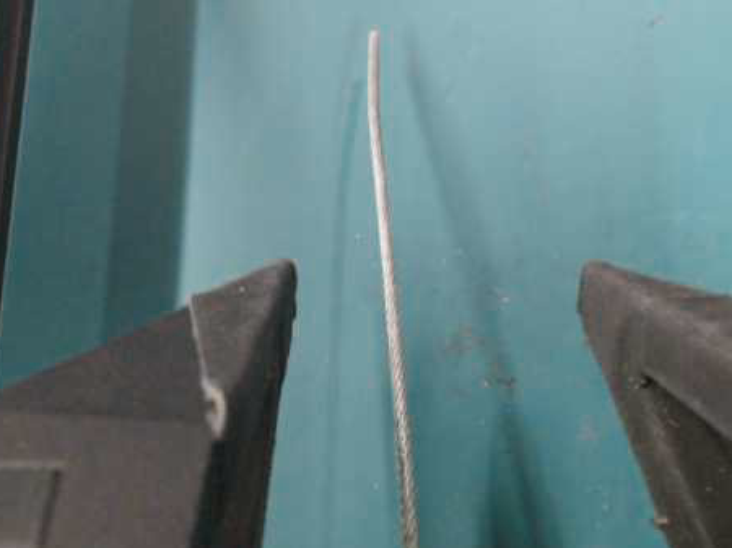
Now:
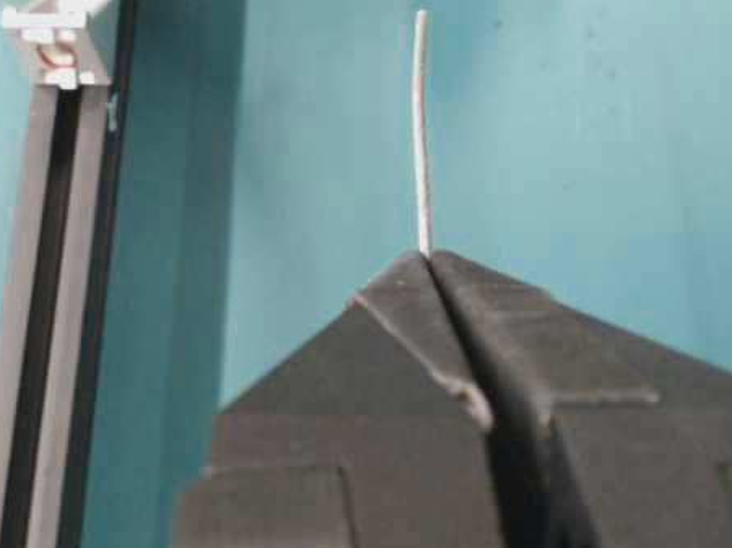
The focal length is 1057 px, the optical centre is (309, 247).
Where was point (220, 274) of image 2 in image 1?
[177, 141]
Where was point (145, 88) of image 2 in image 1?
out of view
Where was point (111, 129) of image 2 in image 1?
out of view
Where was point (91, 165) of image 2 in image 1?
out of view
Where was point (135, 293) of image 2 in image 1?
[62, 166]
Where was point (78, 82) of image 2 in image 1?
out of view
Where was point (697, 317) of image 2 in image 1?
out of view
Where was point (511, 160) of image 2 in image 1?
out of view
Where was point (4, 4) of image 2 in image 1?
out of view
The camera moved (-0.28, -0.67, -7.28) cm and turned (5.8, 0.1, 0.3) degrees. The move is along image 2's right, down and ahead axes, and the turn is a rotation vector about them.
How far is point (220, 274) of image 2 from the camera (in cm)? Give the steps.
Match in image 1: (177, 141)
Lens distortion: small
Corrected for the turn = (177, 141) rotated by (-5.8, -0.1, -0.3) degrees = (176, 249)
Shift in x = 176 - 220 = -44 px
Pixels from centre = 176 - 309 = -133 px
Depth = (focal length * move right - pixels from centre * move ahead) / shift = (1057 * (-0.28) - (-133) * (-7.28)) / (-44) = (-295.96 - 968.24) / (-44) = -1264.2 / (-44) = 28.7 cm
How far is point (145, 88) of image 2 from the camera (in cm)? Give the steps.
Match in image 1: out of view, so can't triangulate
Estimated depth ≈ 30.3 cm
